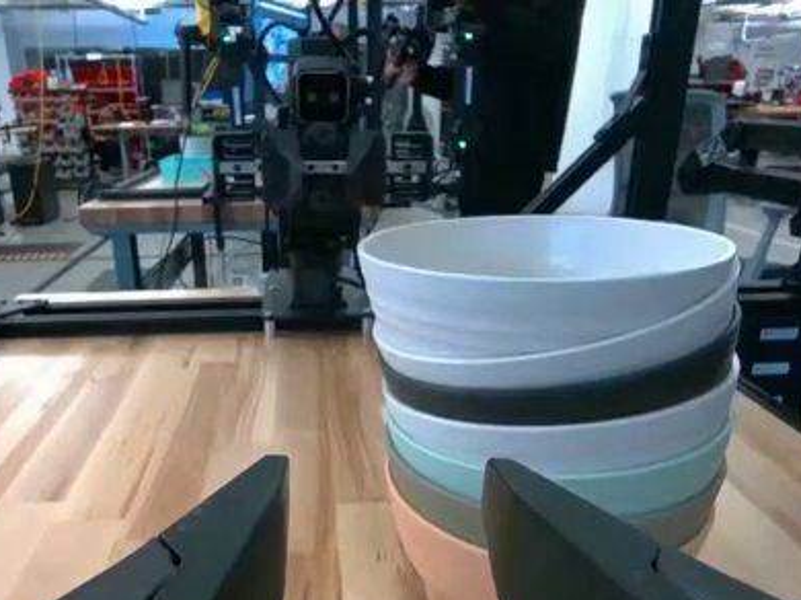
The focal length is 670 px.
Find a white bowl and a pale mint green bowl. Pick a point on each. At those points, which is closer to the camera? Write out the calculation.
White bowl: pixel (500, 286), depth ≈ 22.0 cm
Pale mint green bowl: pixel (635, 492), depth ≈ 24.4 cm
Comparison: 22.0 < 24.4
Closer: white bowl
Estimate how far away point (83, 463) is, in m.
0.489
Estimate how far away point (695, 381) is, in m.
0.238
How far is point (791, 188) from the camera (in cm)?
78.0
